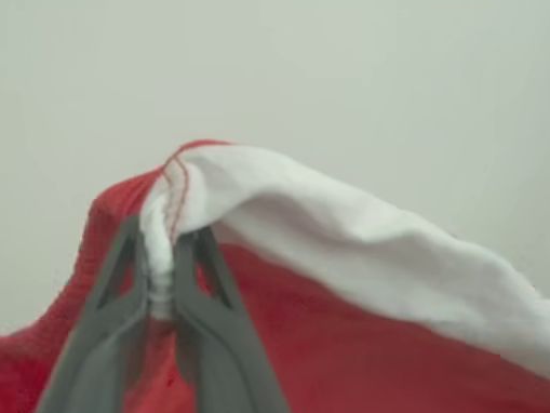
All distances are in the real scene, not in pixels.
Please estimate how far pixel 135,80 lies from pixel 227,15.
Straight line: 9.2 cm.
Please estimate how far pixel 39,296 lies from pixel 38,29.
Straight line: 20.8 cm.
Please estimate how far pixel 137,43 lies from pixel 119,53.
Straight line: 1.6 cm.
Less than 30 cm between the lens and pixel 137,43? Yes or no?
no
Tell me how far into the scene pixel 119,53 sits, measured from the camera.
Estimated at 37.8 cm.
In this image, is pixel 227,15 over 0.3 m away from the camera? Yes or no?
yes
